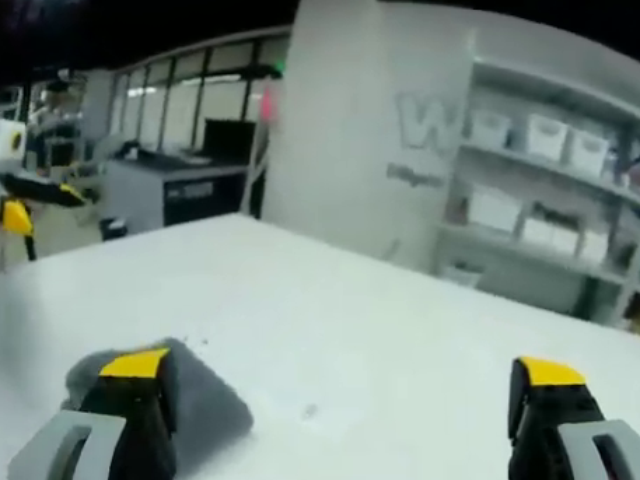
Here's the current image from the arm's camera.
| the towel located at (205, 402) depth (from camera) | 0.26 m. |
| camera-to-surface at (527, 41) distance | 1.60 m. |
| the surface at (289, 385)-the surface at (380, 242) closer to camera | The surface at (289, 385). |
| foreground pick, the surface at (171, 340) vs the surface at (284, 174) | The surface at (171, 340). |
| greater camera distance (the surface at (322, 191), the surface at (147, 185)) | The surface at (322, 191). |
